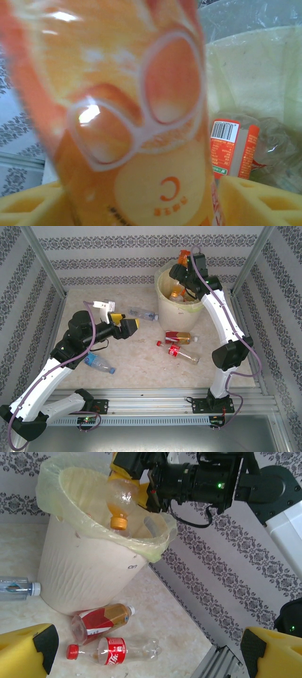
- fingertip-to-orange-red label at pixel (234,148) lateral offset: 4 inches to the right
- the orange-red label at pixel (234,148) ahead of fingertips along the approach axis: 5 inches
